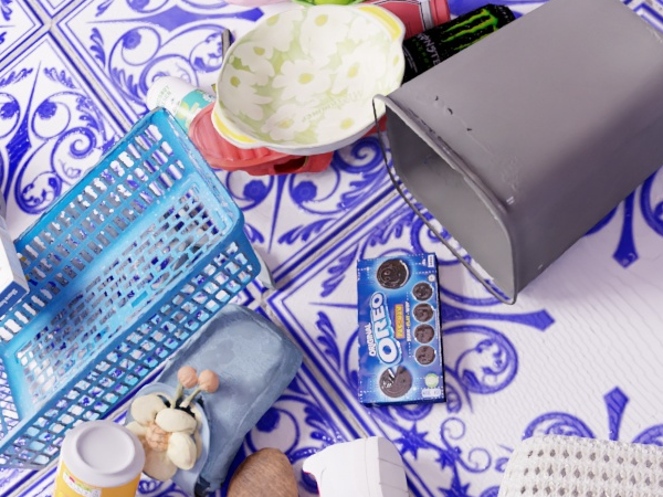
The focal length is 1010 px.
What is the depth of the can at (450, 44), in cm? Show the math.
Opposite edges: (403, 77), (514, 14)
True size across the line of sight ≈ 13.3 cm
Apparent size = √((514 - 403)² + (77 - 14)²) = 128 px
Distance from the camera = focal length × true size / apparent size = 1010 × 13.3 / 128 = 104.9 cm
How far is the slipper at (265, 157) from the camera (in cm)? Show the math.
Opposite edges: (195, 117), (327, 168)
True size across the line of sight ≈ 15.4 cm
Apparent size = √((327 - 195)² + (168 - 117)²) = 142 px
Distance from the camera = focal length × true size / apparent size = 1010 × 15.4 / 142 = 109.5 cm
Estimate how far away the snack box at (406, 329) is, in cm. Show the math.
Opposite edges: (394, 253), (402, 403)
True size across the line of sight ≈ 14.8 cm
Apparent size = √((402 - 394)² + (403 - 253)²) = 150 px
Distance from the camera = focal length × true size / apparent size = 1010 × 14.8 / 150 = 99.7 cm
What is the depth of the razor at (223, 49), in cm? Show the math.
Opposite edges: (228, 28), (216, 92)
True size across the line of sight ≈ 7.5 cm
Apparent size = √((228 - 216)² + (92 - 28)²) = 65 px
Distance from the camera = focal length × true size / apparent size = 1010 × 7.5 / 65 = 116.5 cm
